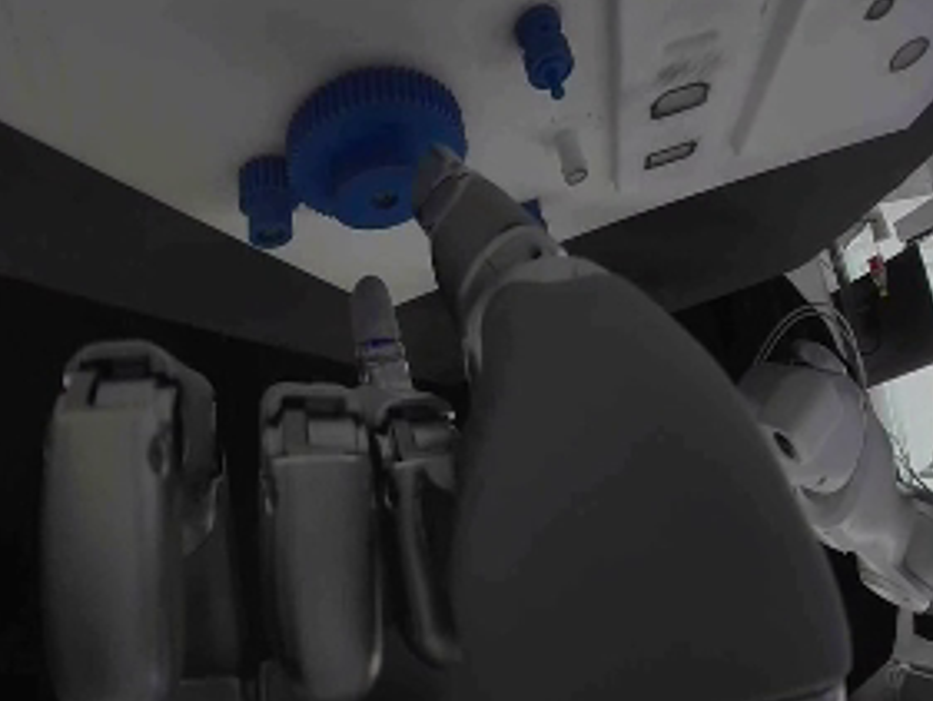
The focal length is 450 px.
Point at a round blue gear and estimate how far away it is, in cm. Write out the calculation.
Location: (356, 144)
Endpoints: (317, 207), (426, 78)
Apparent size = √((426 - 317)² + (207 - 78)²) = 169 px
Physical size ≈ 5.0 cm
Depth = focal length · physical size / apparent size = 450 · 5.0 / 169 = 13.3 cm
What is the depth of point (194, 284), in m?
0.202
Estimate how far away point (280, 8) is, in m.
0.091
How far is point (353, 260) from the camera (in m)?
0.227
